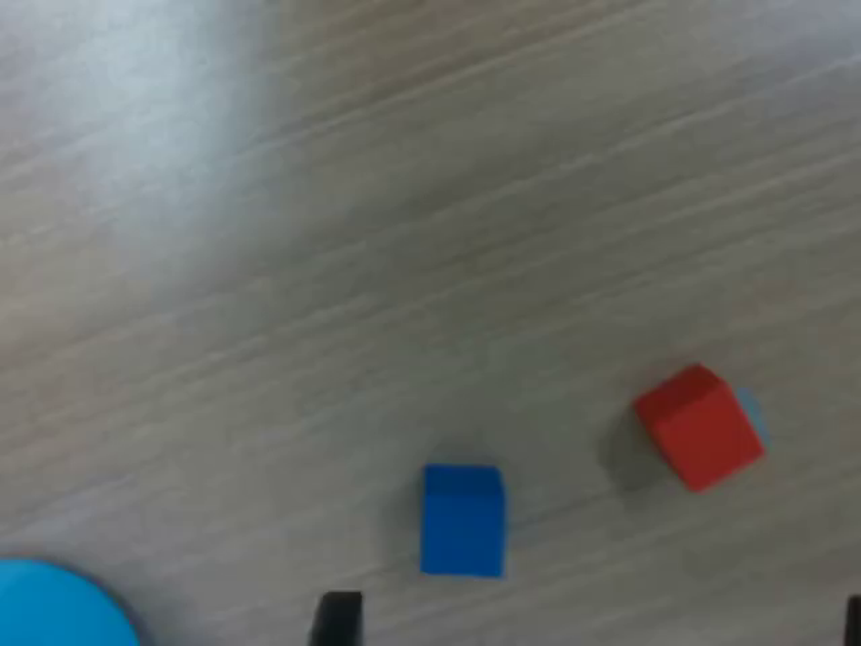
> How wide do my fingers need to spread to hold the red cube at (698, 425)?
2.8 cm
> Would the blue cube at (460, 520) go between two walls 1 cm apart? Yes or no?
No
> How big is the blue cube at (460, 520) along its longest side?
3.5 cm
